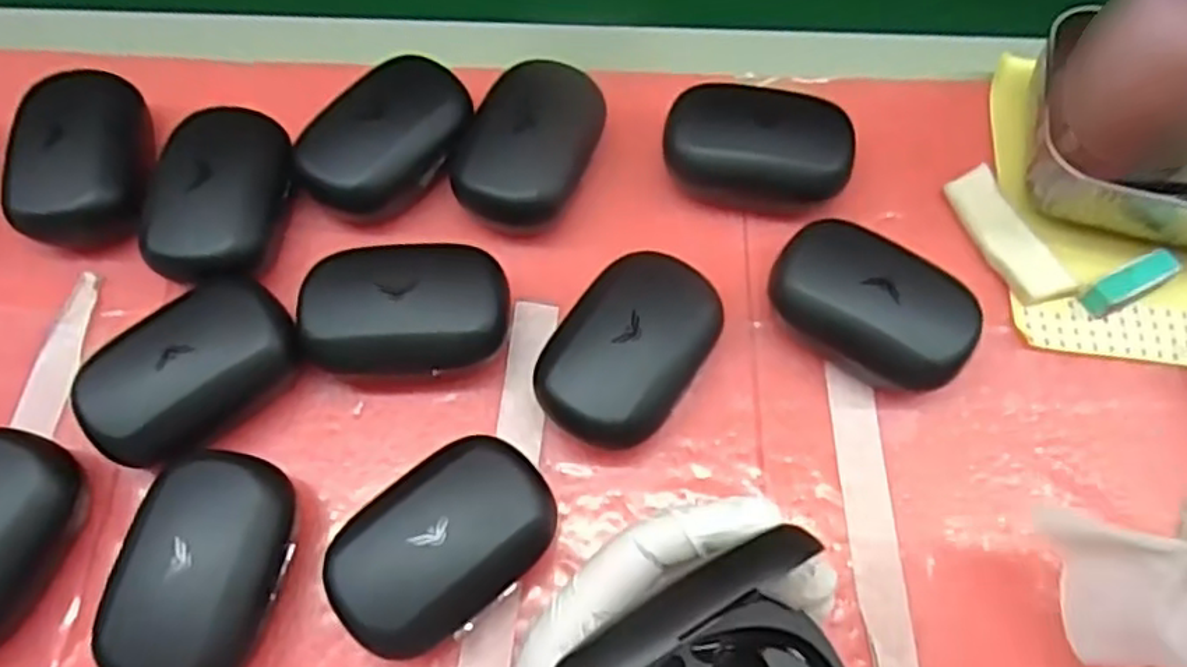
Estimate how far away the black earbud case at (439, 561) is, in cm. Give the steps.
Edge pixels: (343, 624), (536, 468)
Real size ~ 9.4 cm
Size in the image = sqrt((536 - 343)**2 + (624 - 468)**2) = 248 px
Focal length ~ 810 px
Distance from the camera = focal length * real size / size in the image = 810 * 9.4 / 248 = 30.7 cm
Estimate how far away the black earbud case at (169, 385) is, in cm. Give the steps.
Edge pixels: (87, 438), (285, 310)
Real size ~ 9.8 cm
Size in the image = sqrt((285 - 87)**2 + (438 - 310)**2) = 236 px
Distance from the camera = focal length * real size / size in the image = 810 * 9.8 / 236 = 33.6 cm
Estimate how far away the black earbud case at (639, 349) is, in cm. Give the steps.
Edge pixels: (685, 263), (571, 434)
Real size ~ 8.6 cm
Size in the image = sqrt((685 - 571)**2 + (434 - 263)**2) = 206 px
Distance from the camera = focal length * real size / size in the image = 810 * 8.6 / 206 = 33.8 cm
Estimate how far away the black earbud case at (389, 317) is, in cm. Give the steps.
Edge pixels: (297, 309), (509, 309)
Real size ~ 9.1 cm
Size in the image = 509 - 297 = 212 px
Distance from the camera = focal length * real size / size in the image = 810 * 9.1 / 212 = 34.8 cm
